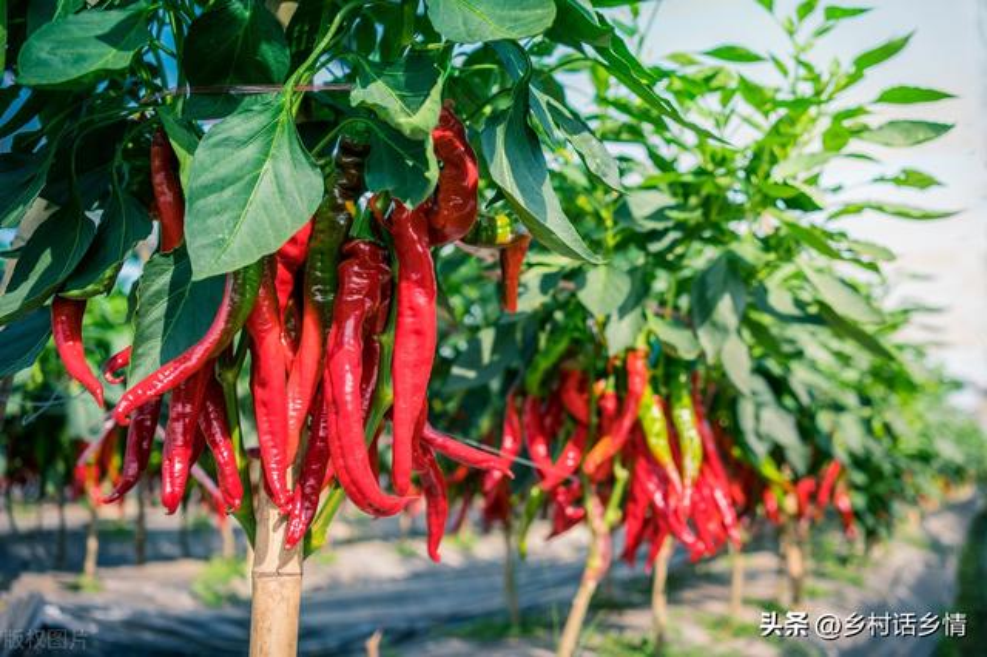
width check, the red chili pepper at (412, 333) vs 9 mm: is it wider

yes

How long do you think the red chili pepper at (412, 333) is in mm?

approx. 153 mm

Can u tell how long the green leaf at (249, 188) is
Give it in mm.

approx. 93 mm

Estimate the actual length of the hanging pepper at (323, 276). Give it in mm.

approx. 168 mm

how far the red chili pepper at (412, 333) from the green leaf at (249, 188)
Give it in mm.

approx. 128 mm

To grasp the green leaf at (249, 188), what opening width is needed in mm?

approx. 60 mm

